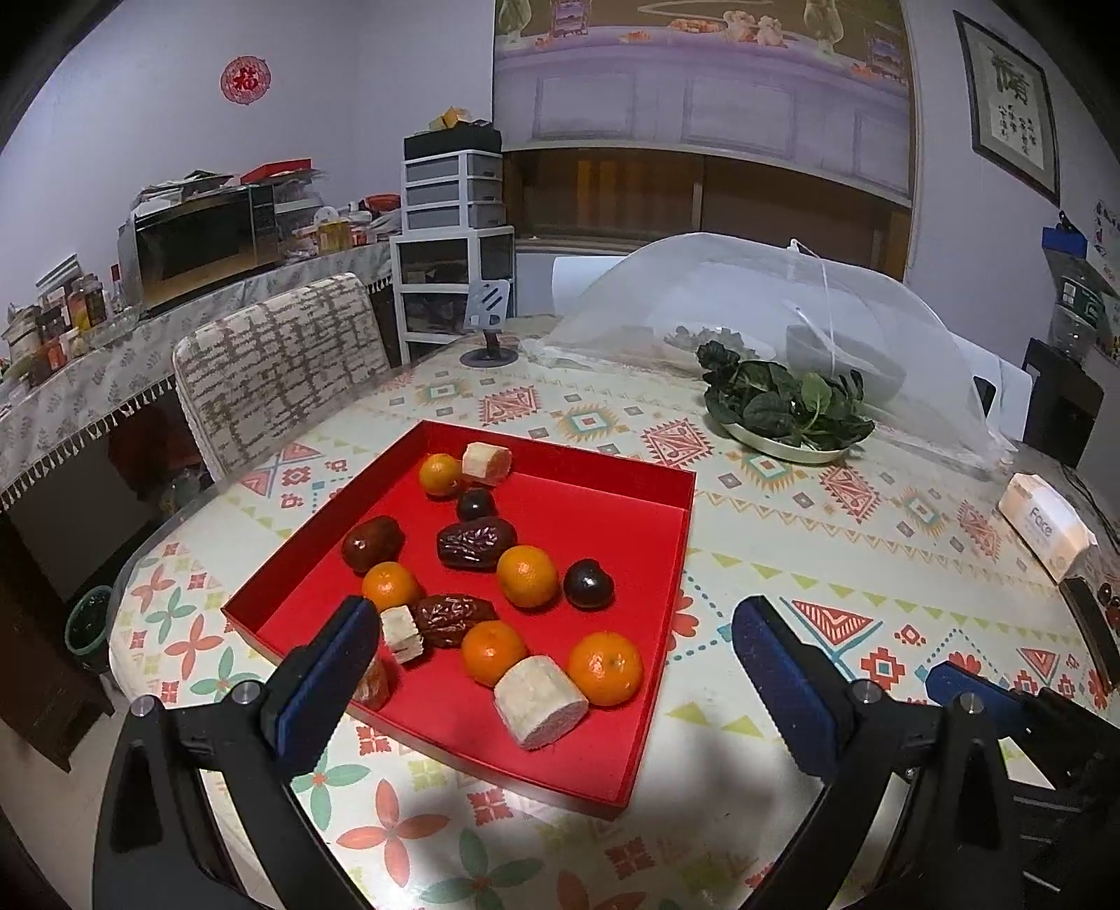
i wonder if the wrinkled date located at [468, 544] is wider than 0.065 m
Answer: Nope
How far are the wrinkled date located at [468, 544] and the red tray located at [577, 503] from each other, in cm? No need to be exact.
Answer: 10 cm
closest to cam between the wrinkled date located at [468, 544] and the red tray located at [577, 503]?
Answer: The wrinkled date
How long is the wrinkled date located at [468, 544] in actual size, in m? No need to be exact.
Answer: 0.05 m
